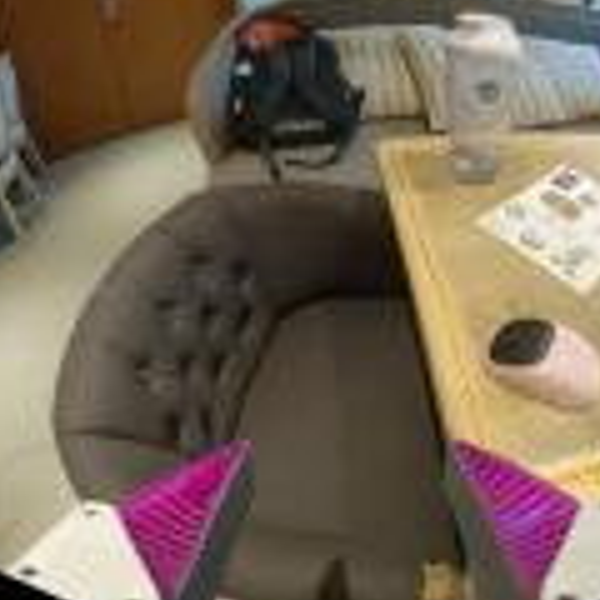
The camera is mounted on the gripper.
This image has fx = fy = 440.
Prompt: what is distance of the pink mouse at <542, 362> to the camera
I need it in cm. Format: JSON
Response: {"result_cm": 29.6}

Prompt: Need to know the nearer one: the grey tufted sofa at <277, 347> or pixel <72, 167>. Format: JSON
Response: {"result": "grey tufted sofa at <277, 347>"}

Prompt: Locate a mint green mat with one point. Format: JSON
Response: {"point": null}

